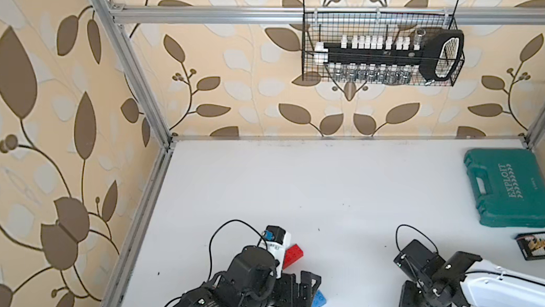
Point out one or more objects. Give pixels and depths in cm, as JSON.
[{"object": "green plastic tool case", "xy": [510, 186], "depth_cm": 104.4}, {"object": "black socket set holder", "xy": [434, 54], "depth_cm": 84.4}, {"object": "horizontal aluminium frame bar", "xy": [111, 16], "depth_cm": 93.4}]
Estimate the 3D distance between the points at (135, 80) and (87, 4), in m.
0.222
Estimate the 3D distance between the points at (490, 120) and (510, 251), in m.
0.430
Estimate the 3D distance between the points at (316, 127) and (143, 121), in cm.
52.4
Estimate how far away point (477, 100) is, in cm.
113.9
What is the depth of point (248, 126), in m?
1.233
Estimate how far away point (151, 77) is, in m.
1.098
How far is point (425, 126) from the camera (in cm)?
122.8
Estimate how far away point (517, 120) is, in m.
1.212
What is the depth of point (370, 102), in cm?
115.4
